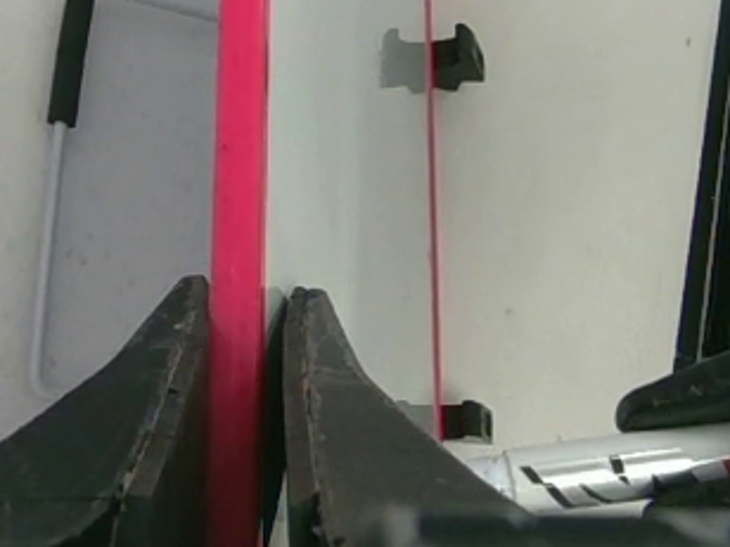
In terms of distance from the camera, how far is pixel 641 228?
19.38 inches

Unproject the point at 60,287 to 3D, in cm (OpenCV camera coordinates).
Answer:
(-10.6, 0.5, 35.0)

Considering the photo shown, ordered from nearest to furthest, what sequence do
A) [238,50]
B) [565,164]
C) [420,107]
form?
[238,50]
[420,107]
[565,164]

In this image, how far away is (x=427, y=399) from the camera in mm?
407

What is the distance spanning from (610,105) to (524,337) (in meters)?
0.129

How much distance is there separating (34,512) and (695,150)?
1.624 ft

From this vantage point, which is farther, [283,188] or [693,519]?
[283,188]

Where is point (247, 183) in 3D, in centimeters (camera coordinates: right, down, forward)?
(-1.5, -1.1, 12.7)

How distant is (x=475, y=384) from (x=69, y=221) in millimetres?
178

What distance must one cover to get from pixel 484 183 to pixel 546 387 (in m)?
0.091

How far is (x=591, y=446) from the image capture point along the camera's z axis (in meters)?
0.162

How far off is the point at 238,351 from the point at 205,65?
288 millimetres

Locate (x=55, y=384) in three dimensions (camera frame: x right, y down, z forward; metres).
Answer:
(-0.105, 0.037, 0.344)

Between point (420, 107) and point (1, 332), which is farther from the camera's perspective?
point (420, 107)

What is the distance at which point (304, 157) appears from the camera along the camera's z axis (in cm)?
15.9

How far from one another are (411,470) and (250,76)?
0.213 ft

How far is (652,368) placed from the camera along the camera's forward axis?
0.481m

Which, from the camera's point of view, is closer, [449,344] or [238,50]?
[238,50]

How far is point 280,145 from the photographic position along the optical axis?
14.1cm

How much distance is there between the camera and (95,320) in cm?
35.4

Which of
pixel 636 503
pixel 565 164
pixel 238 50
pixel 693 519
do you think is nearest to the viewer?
pixel 693 519

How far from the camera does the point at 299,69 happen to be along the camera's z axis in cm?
15.7

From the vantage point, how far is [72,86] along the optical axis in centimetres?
36.0
